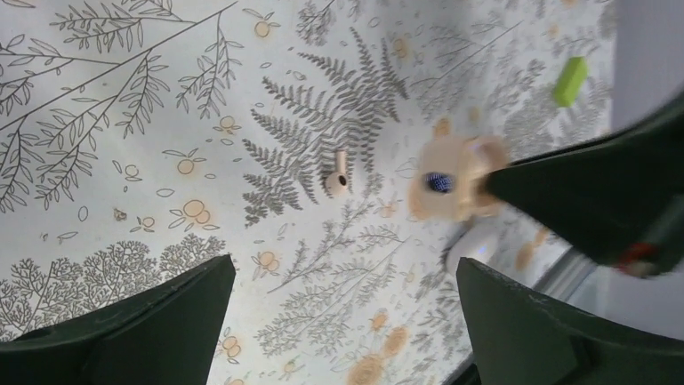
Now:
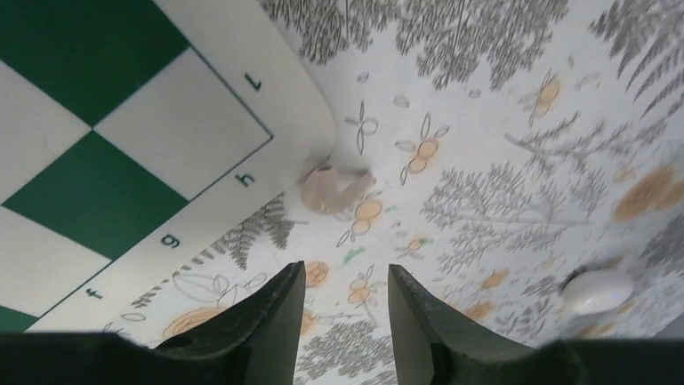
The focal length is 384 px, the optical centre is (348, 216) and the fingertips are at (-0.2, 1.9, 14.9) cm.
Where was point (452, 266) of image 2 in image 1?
[332, 347]
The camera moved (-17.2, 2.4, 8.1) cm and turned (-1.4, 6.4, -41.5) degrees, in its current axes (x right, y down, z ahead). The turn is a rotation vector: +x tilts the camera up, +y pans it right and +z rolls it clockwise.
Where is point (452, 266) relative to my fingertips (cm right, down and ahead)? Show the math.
Match in image 1: (332, 347)
Lens distortion: small
Corrected for the turn = (332, 347) rotated by (1.4, -6.4, 41.5) degrees = (211, 281)
Disparity in x = 211 - 452 = -241 px
Pixels from centre = 211 - 348 = -137 px
Depth = (focal length * move right - pixels from centre * move ahead) / disparity = (384 * (-17.2) - (-137) * 8.1) / (-241) = (-6604.8 - (-1109.7)) / (-241) = -5495.1 / (-241) = 22.8 cm
Right of the camera = (x - centre x) * depth / focal length = (452 - 348) * 22.8 / 384 = 6.2 cm
Down from the camera = (y - centre y) * depth / focal length = (266 - 216) * 22.8 / 384 = 3.0 cm
Offset = (right, down, depth) - fingertips = (6.2, 3.0, 22.8) - (-0.2, 1.9, 14.9) = (6.4, 1.1, 7.9) cm
Between the fingers? no
